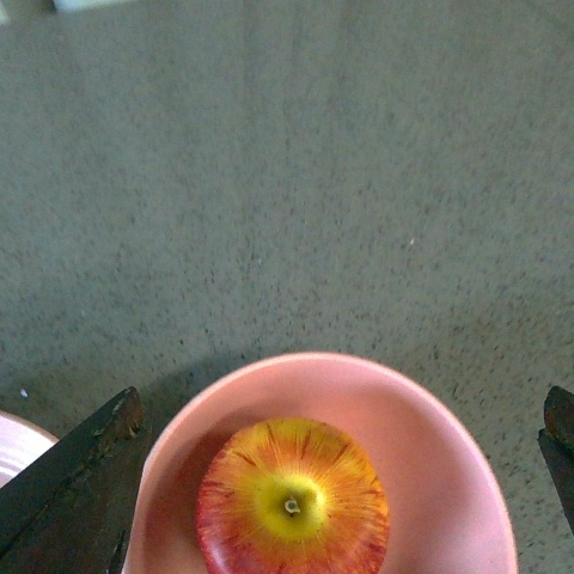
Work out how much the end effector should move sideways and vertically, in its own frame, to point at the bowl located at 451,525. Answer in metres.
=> 0.051 m to the right / 0.096 m down
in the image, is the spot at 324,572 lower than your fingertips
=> Yes
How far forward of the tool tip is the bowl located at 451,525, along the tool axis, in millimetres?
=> 34 mm
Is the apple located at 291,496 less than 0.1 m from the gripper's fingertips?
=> Yes
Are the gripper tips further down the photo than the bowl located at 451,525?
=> No
